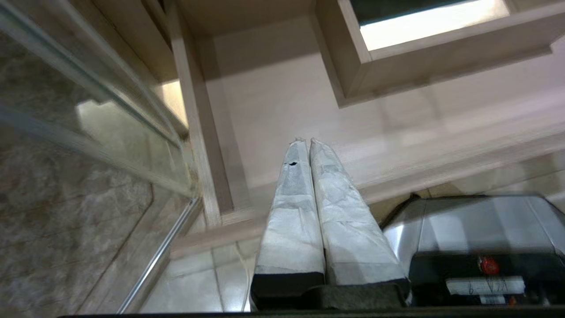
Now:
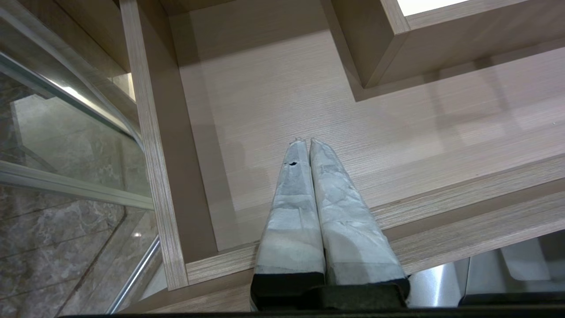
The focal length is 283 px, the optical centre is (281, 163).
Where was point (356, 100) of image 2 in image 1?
[339, 107]
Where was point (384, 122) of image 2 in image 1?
[360, 124]
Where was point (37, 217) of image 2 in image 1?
[80, 202]
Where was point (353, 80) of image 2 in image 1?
[337, 92]
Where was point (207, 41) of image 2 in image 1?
[226, 61]
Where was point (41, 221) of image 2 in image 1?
[84, 204]
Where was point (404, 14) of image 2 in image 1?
[368, 49]
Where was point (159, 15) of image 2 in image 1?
[192, 43]
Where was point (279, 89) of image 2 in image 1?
[281, 98]
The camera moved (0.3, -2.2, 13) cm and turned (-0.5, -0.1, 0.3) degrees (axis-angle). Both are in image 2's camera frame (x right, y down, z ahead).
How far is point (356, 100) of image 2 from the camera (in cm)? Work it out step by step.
In image 1: (339, 107)
Lens distortion: small
Corrected for the turn = (339, 107) rotated by (0.5, 0.1, -0.3) degrees = (339, 104)
Shift in x = 339 - 356 = -17 px
Pixels from centre = 339 - 281 = 58 px
Depth = (focal length * move right - pixels from centre * move ahead) / shift = (283 * 0.3 - 58 * 13) / (-17) = (84.9 - 754) / (-17) = -669.1 / (-17) = 39.4 cm
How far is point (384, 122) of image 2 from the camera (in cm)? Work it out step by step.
In image 1: (360, 124)
Lens distortion: small
Corrected for the turn = (360, 124) rotated by (0.5, 0.1, -0.3) degrees = (360, 121)
Shift in x = 360 - 384 = -24 px
Pixels from centre = 360 - 281 = 79 px
Depth = (focal length * move right - pixels from centre * move ahead) / shift = (283 * 0.3 - 79 * 13) / (-24) = (84.9 - 1027) / (-24) = -942.1 / (-24) = 39.3 cm
